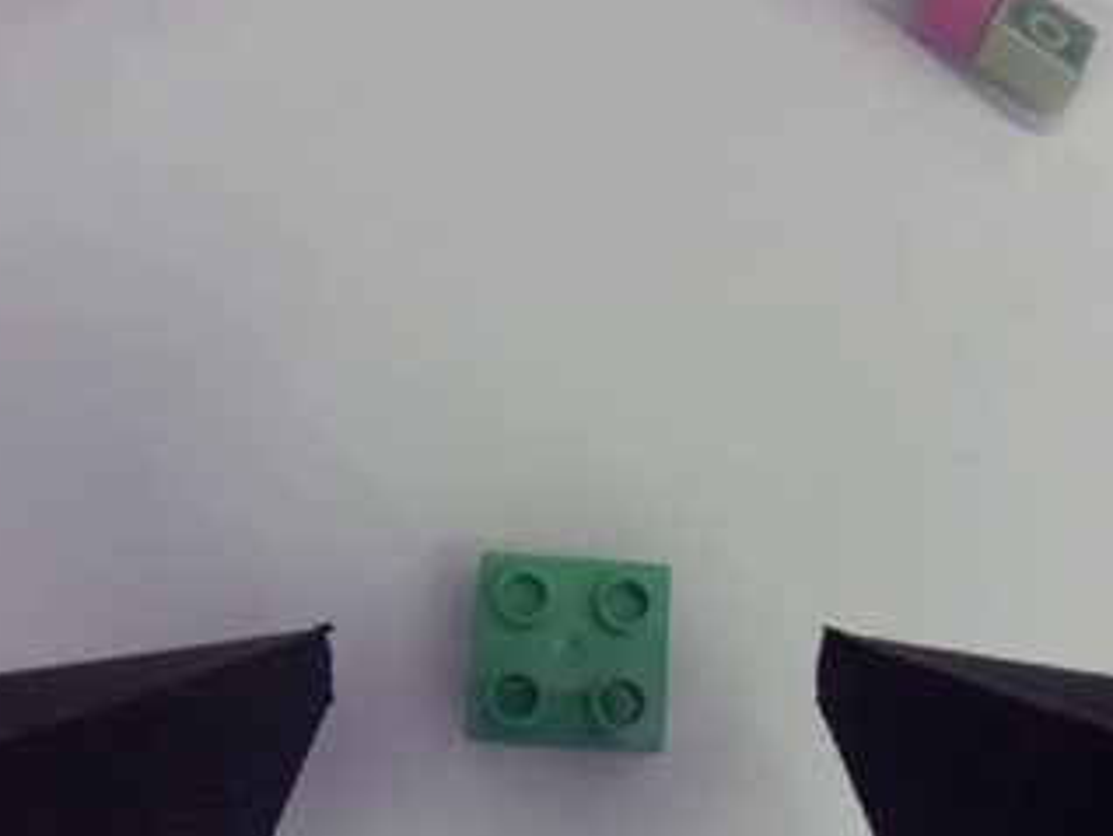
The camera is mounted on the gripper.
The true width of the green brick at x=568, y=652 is 31 millimeters.
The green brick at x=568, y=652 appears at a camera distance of 124 millimeters.
